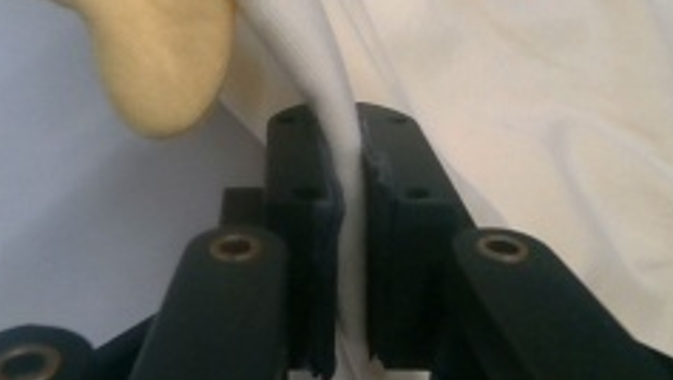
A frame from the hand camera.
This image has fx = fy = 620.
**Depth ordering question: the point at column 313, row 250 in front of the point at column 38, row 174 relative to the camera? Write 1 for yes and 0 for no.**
1

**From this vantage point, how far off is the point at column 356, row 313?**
97 millimetres

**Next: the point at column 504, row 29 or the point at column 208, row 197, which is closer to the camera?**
the point at column 208, row 197

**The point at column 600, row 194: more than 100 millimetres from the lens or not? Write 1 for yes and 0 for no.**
1

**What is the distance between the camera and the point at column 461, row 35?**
193 millimetres

